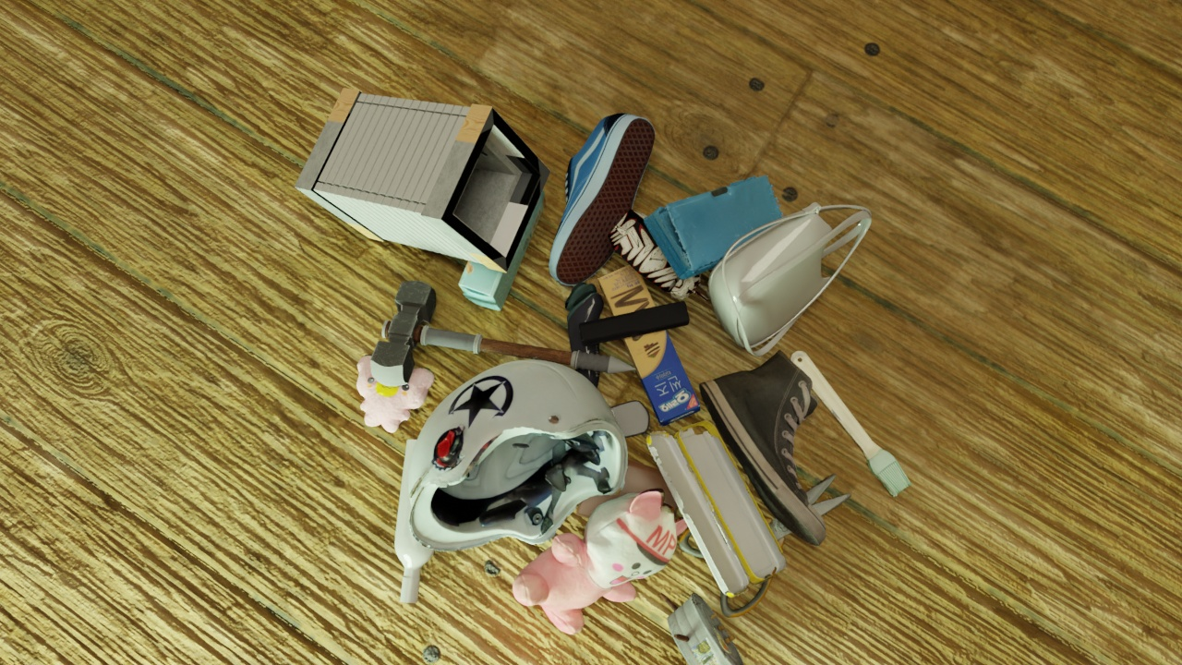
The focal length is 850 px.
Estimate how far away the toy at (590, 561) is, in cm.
100.4
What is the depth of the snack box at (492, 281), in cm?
111.3
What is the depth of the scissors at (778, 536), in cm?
104.9
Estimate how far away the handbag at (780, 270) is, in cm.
102.2
